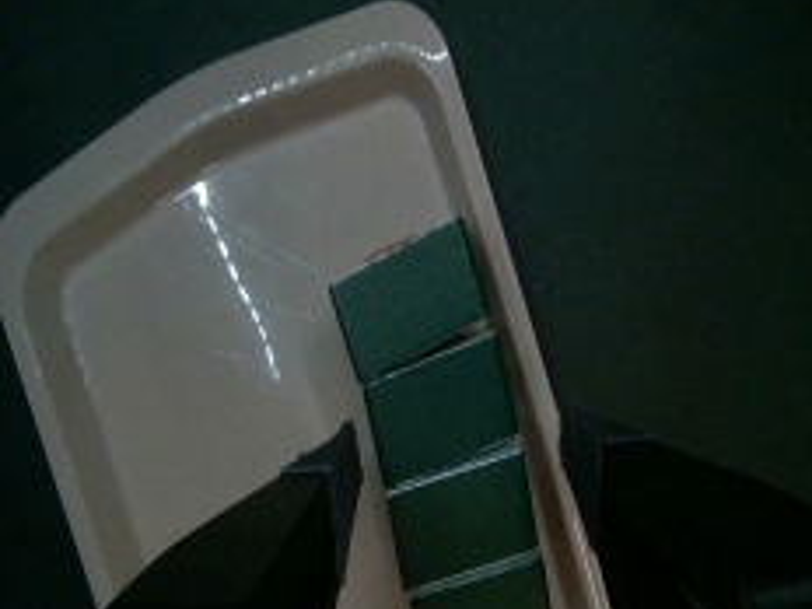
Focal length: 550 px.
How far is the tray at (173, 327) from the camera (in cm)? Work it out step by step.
Real size ≈ 15.2 cm
Edge pixels: (73, 533), (548, 387)
Apparent size = √((548 − 73)² + (533 − 387)²) = 497 px
Depth = focal length × real size / apparent size = 550 × 15.2 / 497 = 16.8 cm
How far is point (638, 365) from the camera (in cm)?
18.1
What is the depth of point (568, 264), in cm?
18.0
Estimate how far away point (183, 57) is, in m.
0.179
